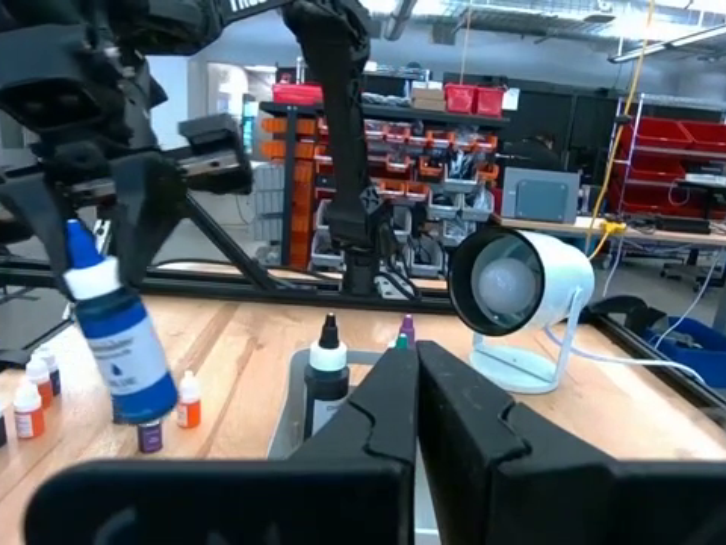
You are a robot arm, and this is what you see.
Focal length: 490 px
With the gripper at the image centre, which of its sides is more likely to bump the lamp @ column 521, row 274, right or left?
right

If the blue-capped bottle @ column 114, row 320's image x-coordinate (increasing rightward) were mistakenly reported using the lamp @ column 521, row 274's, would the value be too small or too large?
too large

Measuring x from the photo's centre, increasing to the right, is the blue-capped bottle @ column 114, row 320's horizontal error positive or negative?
negative

